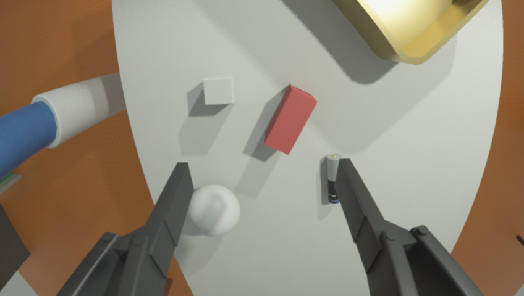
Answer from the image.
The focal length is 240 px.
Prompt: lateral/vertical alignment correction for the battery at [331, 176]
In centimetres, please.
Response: 8.5cm to the right; 10.0cm down

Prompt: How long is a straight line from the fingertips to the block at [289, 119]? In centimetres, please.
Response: 12.2cm

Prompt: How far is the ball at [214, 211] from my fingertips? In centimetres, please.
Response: 15.4cm

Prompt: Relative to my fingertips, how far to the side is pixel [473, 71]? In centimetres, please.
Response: 29.6cm to the right

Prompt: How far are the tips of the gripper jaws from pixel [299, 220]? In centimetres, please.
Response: 23.1cm

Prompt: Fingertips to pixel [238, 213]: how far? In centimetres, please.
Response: 17.2cm

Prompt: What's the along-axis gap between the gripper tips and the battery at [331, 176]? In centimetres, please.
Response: 12.4cm

